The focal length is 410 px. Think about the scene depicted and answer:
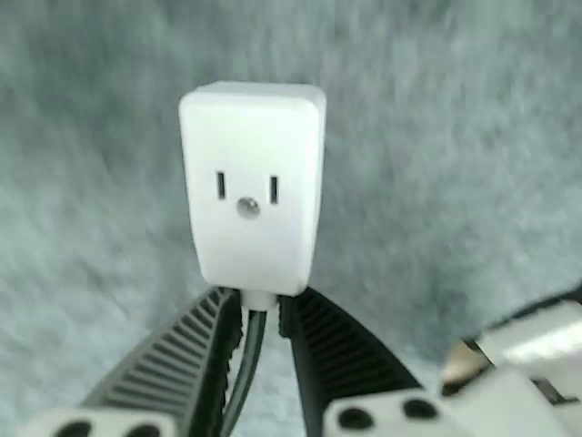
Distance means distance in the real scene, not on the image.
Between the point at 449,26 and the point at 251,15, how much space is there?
6.7 cm

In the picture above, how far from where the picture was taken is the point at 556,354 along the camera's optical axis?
8.52 inches

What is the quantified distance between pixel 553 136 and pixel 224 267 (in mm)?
150

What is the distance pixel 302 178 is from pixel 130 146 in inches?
3.08

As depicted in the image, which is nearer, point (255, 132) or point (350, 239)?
point (255, 132)

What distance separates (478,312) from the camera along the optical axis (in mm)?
220

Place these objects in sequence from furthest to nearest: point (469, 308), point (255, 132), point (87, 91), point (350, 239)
point (469, 308), point (350, 239), point (87, 91), point (255, 132)

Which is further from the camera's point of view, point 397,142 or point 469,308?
point 469,308

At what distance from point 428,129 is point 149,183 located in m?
0.11

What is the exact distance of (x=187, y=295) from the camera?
0.18m

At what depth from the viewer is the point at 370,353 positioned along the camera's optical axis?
0.304 ft

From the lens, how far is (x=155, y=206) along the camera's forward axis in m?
0.15

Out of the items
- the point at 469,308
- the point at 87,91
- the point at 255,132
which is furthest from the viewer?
the point at 469,308

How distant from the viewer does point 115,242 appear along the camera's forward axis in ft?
0.52

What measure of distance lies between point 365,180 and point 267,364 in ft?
0.35

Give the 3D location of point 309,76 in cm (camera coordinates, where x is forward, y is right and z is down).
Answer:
(14.0, 0.7, -4.9)

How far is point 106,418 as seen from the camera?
0.240 feet

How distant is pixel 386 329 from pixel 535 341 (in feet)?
0.25

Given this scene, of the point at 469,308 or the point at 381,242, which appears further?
the point at 469,308

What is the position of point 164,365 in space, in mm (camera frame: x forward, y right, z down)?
(88, -27, 31)

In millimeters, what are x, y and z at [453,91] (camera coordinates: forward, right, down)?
(152, 61, -47)

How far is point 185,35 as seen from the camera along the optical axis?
0.13 metres

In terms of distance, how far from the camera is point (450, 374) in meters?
0.24
